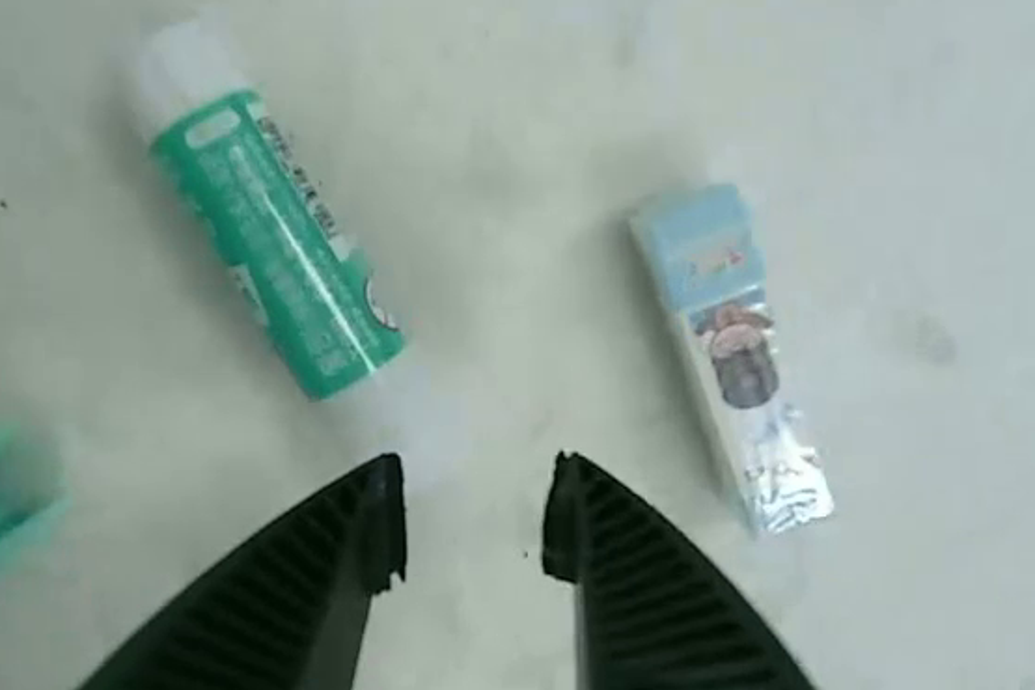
Operator: Looking at the green glue stick, how wide is it (mm)? No need to be exact. Say it as you would aloud.
Robot: eighteen millimetres
Operator: I'm curious how long the green glue stick is. In mm, please. No need to be exact. Say it as you would aloud.
Robot: eighty-one millimetres
Operator: How far away does the eraser sit from the point where this was shot (mm)? No need to be exact. Say it as you would aloud.
Robot: one hundred thirty-three millimetres
